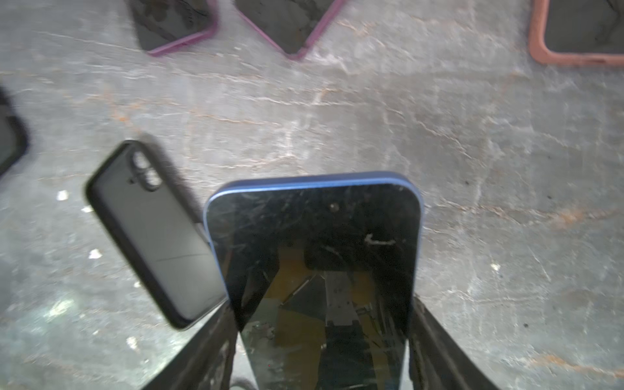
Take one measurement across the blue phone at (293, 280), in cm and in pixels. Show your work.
Actual size ≈ 7.1 cm
Opposite edges: (224, 282), (414, 279)
Apparent size = √((414 − 224)² + (282 − 279)²) = 190 px
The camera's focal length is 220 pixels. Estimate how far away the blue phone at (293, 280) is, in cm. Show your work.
Distance from the camera = focal length × actual size / apparent size = 220 × 7.1 / 190 = 8.2 cm
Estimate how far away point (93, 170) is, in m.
0.201
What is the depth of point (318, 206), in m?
0.072
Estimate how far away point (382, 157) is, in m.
0.168
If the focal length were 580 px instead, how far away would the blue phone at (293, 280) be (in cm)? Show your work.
Distance from the camera = focal length × actual size / apparent size = 580 × 7.1 / 190 = 21.7 cm
